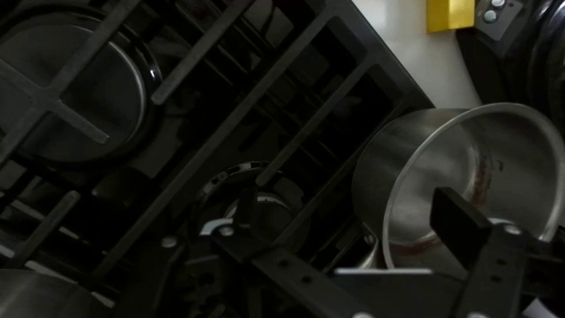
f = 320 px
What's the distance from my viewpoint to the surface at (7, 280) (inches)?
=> 9 inches
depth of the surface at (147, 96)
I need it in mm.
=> 273 millimetres
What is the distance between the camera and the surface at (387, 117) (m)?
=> 0.28 metres
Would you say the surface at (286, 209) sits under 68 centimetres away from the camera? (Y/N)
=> Y
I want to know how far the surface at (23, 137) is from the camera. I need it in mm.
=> 221 millimetres
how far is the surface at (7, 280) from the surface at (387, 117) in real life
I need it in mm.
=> 307 millimetres
